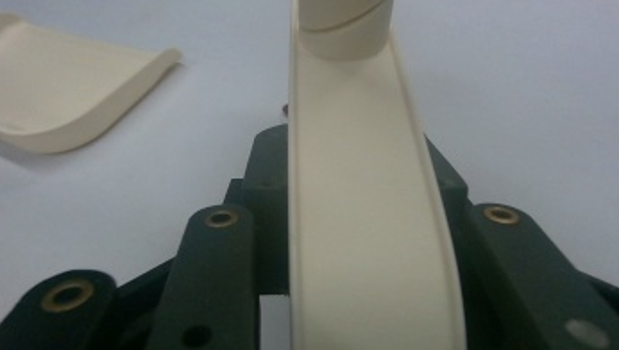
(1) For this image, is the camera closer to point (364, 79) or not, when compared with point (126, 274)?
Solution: Yes.
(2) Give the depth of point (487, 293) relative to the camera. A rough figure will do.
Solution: 6 cm.
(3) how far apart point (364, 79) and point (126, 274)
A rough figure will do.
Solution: 13 cm.
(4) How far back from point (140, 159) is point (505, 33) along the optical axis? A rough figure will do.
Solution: 4 cm.
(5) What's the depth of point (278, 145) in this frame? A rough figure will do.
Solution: 10 cm.
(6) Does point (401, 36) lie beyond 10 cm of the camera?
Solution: Yes.
